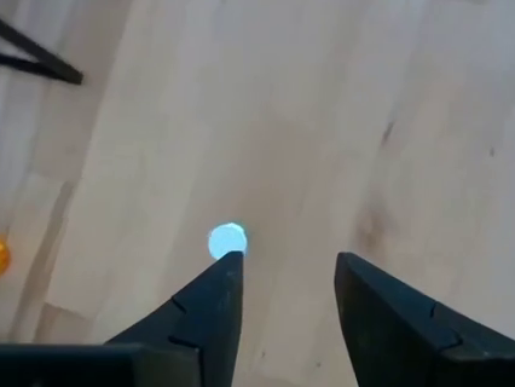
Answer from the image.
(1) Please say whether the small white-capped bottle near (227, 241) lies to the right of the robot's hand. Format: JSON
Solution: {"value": false}
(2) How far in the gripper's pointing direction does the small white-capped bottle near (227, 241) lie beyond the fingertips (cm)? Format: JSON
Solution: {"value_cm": 15.2}
